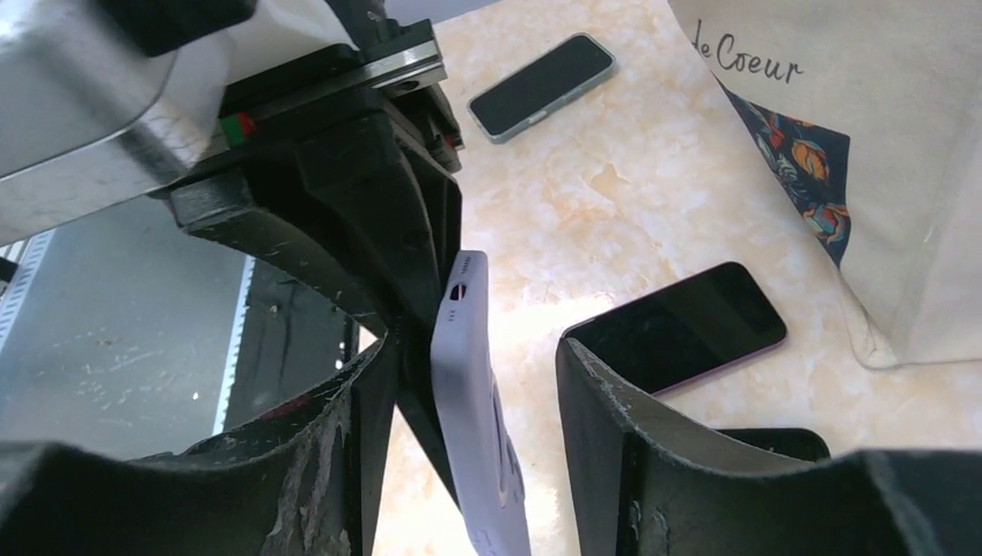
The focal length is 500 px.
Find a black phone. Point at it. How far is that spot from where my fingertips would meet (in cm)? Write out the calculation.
Where the fingertips would meet: pixel (477, 350), depth ≈ 14.9 cm
Black phone: pixel (704, 323), depth ≈ 35.7 cm
Ahead = object depth − fingertip depth = 35.7 − 14.9 = 20.8 cm
Right of the fingertips ≈ 15.6 cm
Down from the fingertips ≈ 1.0 cm
Total distance = √(ahead² + right² + down²) = √(20.8² + 15.6² + 1.0²) = 26.0 cm
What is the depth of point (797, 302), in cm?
35.0
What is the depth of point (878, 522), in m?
0.032
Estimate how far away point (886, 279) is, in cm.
28.2
